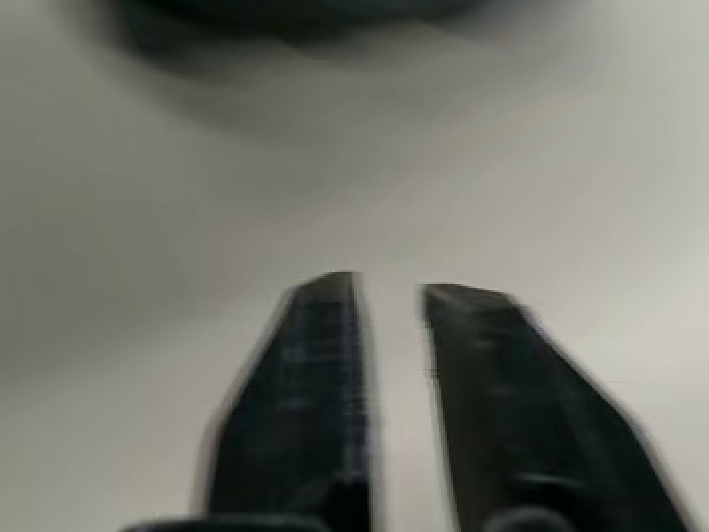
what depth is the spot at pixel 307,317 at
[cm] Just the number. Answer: 8.9
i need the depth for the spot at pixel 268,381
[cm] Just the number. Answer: 7.7
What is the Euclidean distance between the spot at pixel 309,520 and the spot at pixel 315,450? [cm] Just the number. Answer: 0.9
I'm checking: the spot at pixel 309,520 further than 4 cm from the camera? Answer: Yes.
